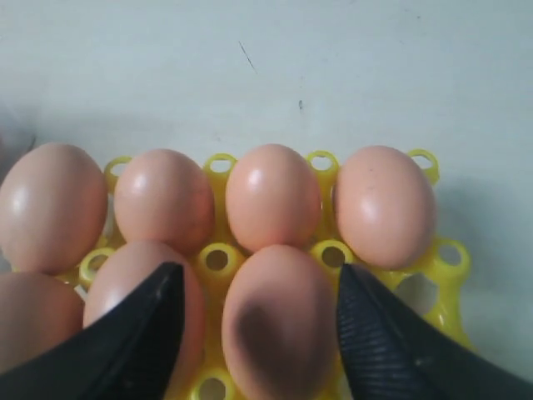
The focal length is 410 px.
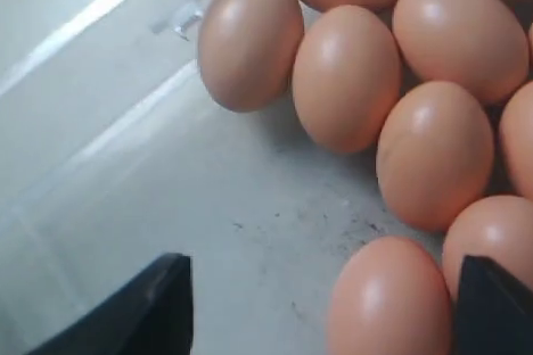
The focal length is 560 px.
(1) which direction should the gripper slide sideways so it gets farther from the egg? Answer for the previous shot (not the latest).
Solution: left
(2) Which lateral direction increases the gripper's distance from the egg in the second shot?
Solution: left
